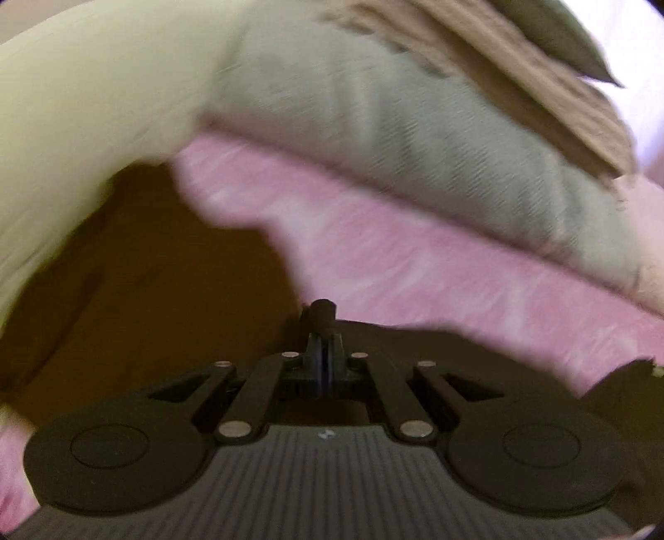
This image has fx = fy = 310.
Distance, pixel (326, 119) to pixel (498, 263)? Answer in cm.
My estimate is 29.7 centimeters.
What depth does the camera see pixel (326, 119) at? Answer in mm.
Its depth is about 369 millimeters.
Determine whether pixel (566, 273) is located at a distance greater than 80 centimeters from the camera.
no
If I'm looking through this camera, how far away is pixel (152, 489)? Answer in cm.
About 3.7 centimeters from the camera.
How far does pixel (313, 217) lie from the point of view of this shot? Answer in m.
I'd say 0.356 meters.
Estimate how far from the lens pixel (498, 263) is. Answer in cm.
37.0 centimeters, roughly.
